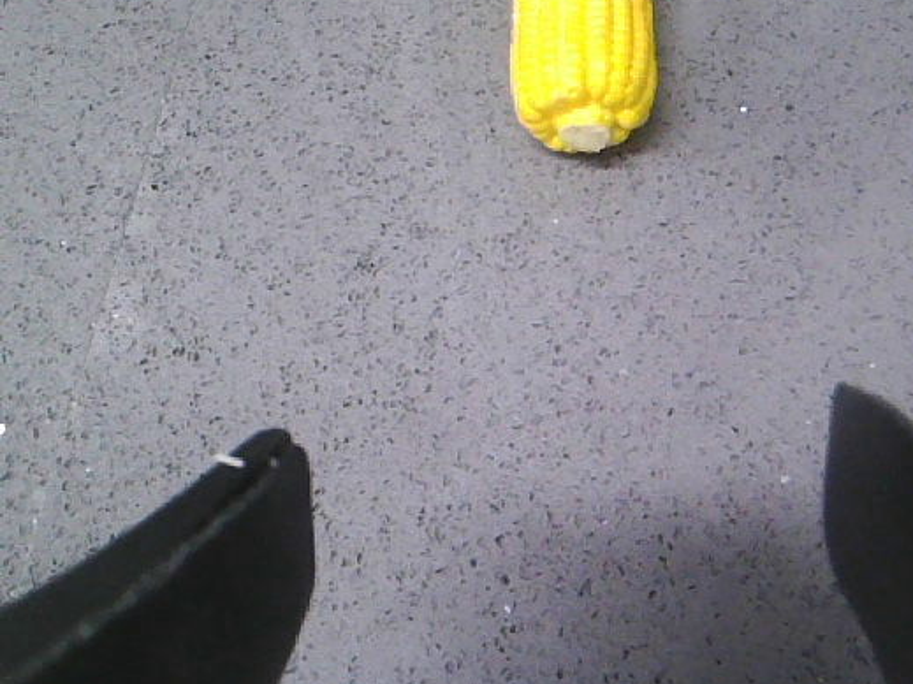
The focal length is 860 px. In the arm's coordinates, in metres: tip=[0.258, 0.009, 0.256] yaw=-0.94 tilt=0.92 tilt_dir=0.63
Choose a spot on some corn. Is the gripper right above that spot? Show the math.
Corn: pixel (584, 50)
Spot straight below the gripper: (582, 645)
Error right in the picture ≈ 0.005 m
Error up in the picture ≈ 0.177 m
Picture right, in the arm's axes = (cos(yaw), sin(yaw)) = (cos(-0.94), sin(-0.94)) = (0.590, -0.808)
Picture up, in the arm's axes = (-sin(yaw), cos(yaw)) = (0.808, 0.590)
Move = error right · picture right + error up · picture up = 0.005 · (0.590, -0.808) + 0.177 · (0.808, 0.590) = (0.146, 0.100) m
New position = tip + move = (0.258, 0.009) + (0.146, 0.100) = (0.404, 0.109) m
Distance to move = √(0.146² + 0.100²) = 0.177 m
Lined up (within 0.02 m)? 0.177 ≥ 0.02, so no
